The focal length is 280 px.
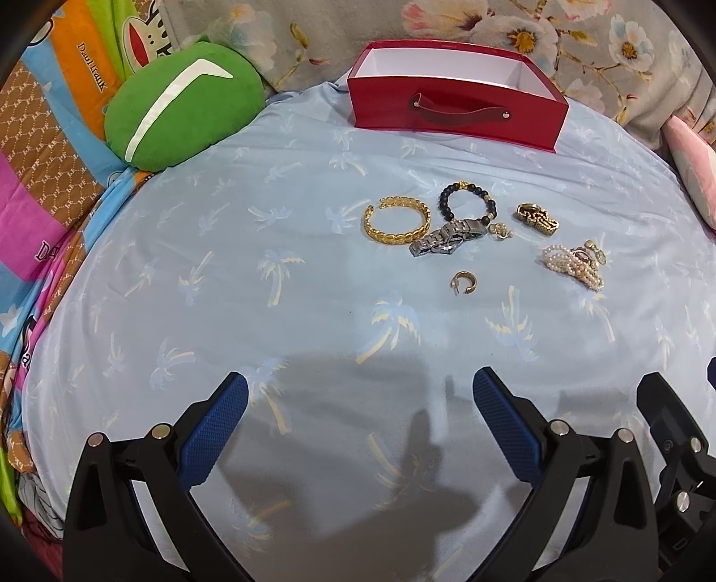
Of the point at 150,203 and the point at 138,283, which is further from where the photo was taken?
the point at 150,203

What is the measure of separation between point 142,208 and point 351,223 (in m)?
0.361

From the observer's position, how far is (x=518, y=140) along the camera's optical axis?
1.052 ft

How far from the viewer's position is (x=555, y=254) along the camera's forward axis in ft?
0.612

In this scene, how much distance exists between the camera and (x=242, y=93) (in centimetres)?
42.8

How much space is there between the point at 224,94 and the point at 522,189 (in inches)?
21.71

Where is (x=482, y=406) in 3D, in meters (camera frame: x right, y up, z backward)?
(0.052, -0.048, -0.099)

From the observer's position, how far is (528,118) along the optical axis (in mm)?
280

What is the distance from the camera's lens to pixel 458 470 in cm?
11.9

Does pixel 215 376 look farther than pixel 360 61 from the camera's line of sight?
No

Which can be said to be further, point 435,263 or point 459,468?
point 435,263

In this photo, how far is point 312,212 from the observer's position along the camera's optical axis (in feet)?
0.835

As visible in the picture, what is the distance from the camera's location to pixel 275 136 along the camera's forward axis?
1.290ft

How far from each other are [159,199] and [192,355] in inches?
12.33

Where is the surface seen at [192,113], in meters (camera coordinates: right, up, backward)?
(-0.317, 0.340, -0.376)

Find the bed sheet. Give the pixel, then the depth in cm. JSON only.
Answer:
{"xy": [224, 291], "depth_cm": 20.8}

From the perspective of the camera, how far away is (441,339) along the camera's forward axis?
167mm

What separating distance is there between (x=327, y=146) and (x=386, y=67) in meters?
0.309

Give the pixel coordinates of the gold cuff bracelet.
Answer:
(396, 220)

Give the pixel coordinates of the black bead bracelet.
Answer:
[468,204]

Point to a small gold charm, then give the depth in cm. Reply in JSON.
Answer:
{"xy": [499, 232], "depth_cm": 21.4}
